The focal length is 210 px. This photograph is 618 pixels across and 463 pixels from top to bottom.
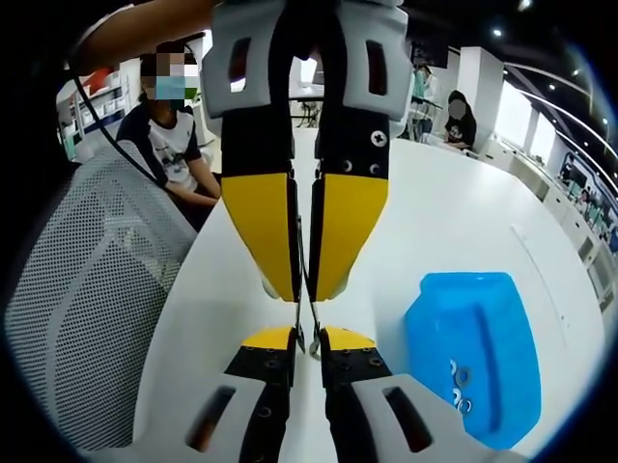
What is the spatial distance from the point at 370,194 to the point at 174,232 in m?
0.236

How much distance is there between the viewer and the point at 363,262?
212mm

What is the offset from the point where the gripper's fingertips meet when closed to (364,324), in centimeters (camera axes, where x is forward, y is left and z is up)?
(3.5, -4.1, -1.5)

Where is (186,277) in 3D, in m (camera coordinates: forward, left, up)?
(0.184, 0.132, -0.044)

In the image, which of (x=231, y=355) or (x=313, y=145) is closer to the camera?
(x=231, y=355)

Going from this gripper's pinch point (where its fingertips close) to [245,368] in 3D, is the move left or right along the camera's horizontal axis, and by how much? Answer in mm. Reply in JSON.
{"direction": "left", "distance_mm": 30}

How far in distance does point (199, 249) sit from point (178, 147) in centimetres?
61.0

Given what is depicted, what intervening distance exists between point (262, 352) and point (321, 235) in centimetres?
5.8

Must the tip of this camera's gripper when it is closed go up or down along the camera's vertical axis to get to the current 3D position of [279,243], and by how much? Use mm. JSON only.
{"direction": "up", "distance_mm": 59}

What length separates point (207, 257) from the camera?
20.7 centimetres

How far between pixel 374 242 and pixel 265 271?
184mm

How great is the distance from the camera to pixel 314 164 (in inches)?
15.21

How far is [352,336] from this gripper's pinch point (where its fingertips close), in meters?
0.040

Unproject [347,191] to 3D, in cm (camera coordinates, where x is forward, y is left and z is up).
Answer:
(6.4, -1.1, 1.4)

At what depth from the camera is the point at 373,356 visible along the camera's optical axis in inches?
2.94

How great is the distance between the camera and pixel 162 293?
0.183 meters

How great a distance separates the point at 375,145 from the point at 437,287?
0.444 ft

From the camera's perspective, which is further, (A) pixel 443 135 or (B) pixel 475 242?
(A) pixel 443 135

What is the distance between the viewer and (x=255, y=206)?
0.065 metres

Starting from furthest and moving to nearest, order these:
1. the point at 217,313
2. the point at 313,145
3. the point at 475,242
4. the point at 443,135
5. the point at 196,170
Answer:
the point at 443,135 > the point at 196,170 > the point at 313,145 > the point at 475,242 > the point at 217,313

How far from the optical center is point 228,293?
0.581 ft

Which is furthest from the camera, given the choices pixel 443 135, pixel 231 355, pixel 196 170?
pixel 443 135

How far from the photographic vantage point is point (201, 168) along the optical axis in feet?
2.354

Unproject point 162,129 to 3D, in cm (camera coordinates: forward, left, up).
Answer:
(48.0, 49.9, 35.6)

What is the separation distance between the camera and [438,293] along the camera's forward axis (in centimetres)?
14.7

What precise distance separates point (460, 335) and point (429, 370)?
72 mm

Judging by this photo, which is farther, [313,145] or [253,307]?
[313,145]
